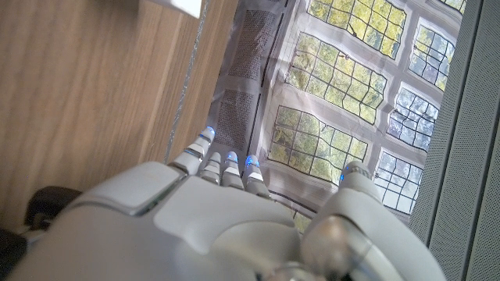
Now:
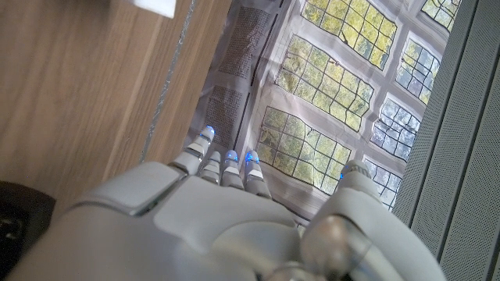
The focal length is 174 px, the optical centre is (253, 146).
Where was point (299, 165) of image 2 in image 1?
[316, 162]
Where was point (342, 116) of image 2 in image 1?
[356, 110]
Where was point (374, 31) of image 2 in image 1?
[383, 21]
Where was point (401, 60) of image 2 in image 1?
[414, 47]
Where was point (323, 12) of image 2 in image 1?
[328, 7]
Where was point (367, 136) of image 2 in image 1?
[383, 129]
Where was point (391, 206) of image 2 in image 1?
[413, 199]
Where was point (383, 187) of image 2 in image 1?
[405, 180]
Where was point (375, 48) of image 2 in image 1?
[385, 38]
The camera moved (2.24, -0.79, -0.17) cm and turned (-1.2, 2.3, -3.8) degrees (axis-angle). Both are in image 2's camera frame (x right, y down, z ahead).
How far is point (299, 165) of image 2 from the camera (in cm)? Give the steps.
In image 1: (316, 162)
Lens distortion: small
Corrected for the turn = (316, 162) rotated by (1.2, -2.3, 3.8) degrees = (307, 162)
Parallax in x = 307 - 299 = 8 px, too small to triangulate
Depth by eye: about 52.3 cm
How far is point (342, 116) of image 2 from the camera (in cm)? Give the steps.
In image 1: (356, 110)
Lens distortion: small
Corrected for the turn = (356, 110) rotated by (1.2, -2.3, 3.8) degrees = (349, 114)
Parallax in x = 349 - 342 = 7 px, too small to triangulate
Depth by eye: about 58.4 cm
